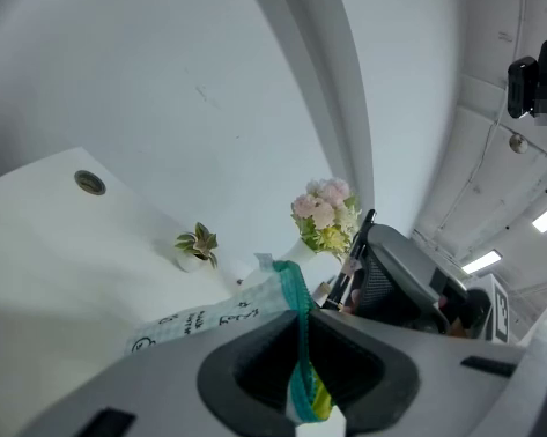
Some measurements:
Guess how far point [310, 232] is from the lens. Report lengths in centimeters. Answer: 32.9 cm
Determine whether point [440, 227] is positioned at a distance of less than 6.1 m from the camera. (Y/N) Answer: Y
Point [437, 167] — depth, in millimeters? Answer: 1665 mm
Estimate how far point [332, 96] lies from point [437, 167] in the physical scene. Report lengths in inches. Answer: 86.6 in
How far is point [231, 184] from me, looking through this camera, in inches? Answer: 25.1 in
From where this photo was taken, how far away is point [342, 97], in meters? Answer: 0.587 m
